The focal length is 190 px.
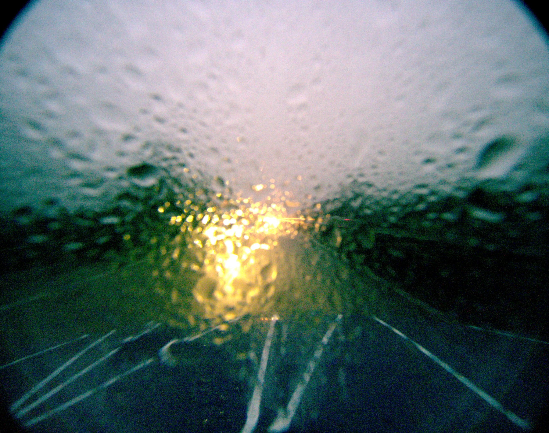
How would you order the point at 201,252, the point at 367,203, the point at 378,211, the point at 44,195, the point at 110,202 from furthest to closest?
the point at 367,203 → the point at 378,211 → the point at 110,202 → the point at 44,195 → the point at 201,252

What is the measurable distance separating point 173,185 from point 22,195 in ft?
44.8

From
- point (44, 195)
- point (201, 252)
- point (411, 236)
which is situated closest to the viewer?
point (411, 236)

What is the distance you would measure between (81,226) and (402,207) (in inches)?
1502

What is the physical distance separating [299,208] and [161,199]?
20.7 metres

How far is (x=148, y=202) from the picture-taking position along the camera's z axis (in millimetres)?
20881

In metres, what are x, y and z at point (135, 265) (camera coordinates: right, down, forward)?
(-5.35, 1.79, 7.35)

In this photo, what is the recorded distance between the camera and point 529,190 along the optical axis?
1561 centimetres

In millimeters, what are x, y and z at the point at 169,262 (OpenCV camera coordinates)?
(-4258, 1762, 7759)

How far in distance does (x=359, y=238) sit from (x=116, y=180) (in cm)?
2219

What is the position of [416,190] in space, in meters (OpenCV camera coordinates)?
(23.16, -4.59, 31.76)

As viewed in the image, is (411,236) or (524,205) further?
(524,205)

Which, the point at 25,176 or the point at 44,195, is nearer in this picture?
the point at 44,195

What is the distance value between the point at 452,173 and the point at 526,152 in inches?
610

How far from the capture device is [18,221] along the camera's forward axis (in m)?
9.65

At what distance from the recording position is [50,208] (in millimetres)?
10882

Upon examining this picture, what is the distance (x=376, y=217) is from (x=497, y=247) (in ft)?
129

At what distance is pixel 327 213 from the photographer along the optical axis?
7222 cm

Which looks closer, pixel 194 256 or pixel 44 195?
pixel 194 256

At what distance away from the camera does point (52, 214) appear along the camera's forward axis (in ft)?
38.6

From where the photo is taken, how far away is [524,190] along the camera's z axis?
16.5 metres

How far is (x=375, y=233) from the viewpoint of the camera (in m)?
7.54

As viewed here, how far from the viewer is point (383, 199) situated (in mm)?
48039
